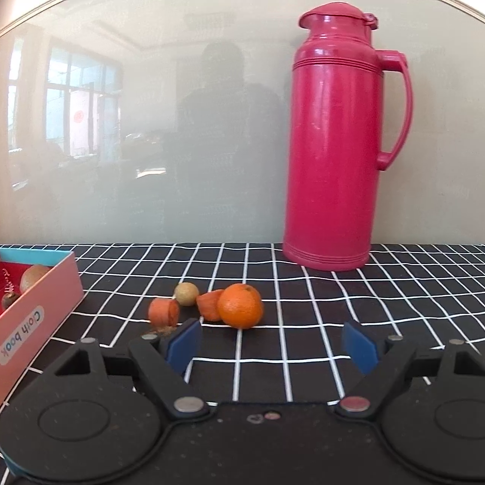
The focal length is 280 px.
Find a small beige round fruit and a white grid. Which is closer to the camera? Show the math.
Small beige round fruit: pixel (186, 293), depth ≈ 27.8 cm
White grid: pixel (431, 303), depth ≈ 30.7 cm
Compare the depths: 27.8 < 30.7
Closer to the camera: small beige round fruit
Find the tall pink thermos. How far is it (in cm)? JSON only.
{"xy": [336, 151], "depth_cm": 33.3}
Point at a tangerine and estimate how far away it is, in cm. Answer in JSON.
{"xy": [240, 305], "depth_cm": 24.6}
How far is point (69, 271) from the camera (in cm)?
25.3
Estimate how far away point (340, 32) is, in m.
0.278
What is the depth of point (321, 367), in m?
0.218
